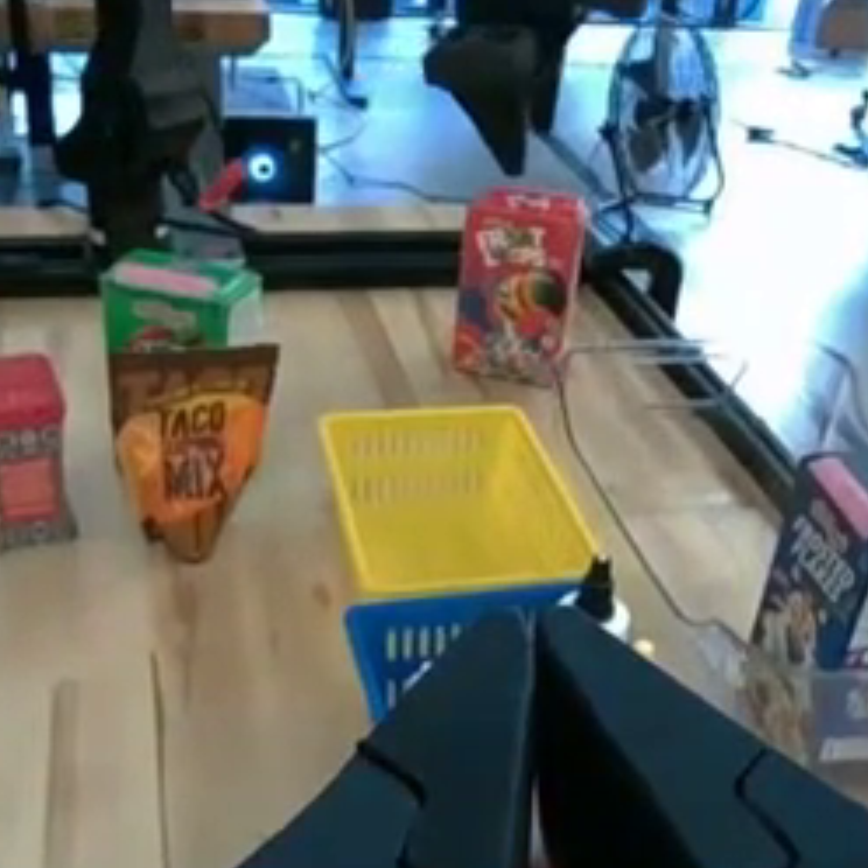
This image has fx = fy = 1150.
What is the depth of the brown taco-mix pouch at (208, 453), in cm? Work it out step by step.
Physical size ≈ 6.8 cm
Opposite edges: (120, 459), (260, 451)
Apparent size = √((260 - 120)² + (459 - 451)²) = 140 px
Distance = focal length · physical size / apparent size = 1150 · 6.8 / 140 = 55.9 cm
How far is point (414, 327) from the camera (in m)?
0.836
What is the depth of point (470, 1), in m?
0.617
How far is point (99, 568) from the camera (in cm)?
57.4
